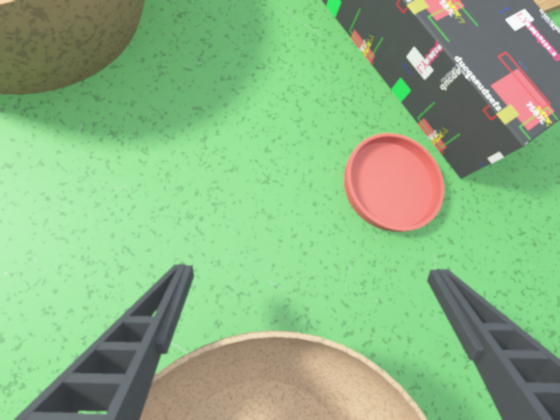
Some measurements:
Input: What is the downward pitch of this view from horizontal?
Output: 72°
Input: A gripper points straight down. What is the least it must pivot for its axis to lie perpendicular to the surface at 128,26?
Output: 73°
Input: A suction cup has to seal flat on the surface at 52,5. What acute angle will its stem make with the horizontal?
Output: 1°
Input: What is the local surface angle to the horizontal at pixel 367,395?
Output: 57°
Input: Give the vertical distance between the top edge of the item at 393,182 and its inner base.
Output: 0.6 centimetres
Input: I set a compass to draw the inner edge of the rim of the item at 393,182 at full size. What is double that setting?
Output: 4.8 centimetres
